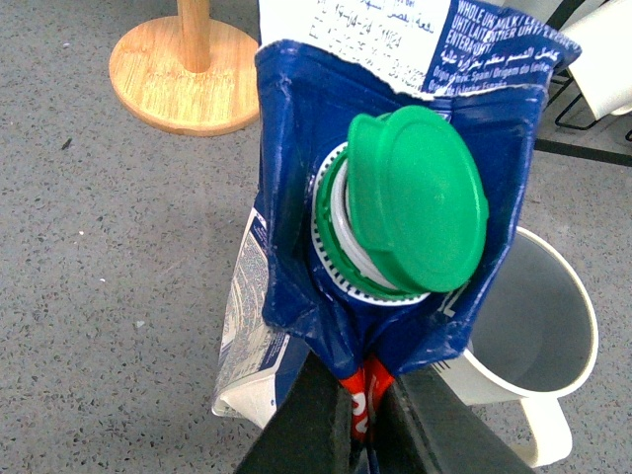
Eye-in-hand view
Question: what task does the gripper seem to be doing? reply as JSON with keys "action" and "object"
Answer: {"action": "grasping or moving", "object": "blue and white carton"}

Question: Using depth, how far is the surface at (x=334, y=151) from the smooth plastic cap at (x=420, y=202)?
Answer: The surface at (x=334, y=151) and the smooth plastic cap at (x=420, y=202) are 2.0 cm apart.

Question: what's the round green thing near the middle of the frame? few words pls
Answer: a plastic screw cap

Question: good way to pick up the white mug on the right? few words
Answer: by its handle or rim

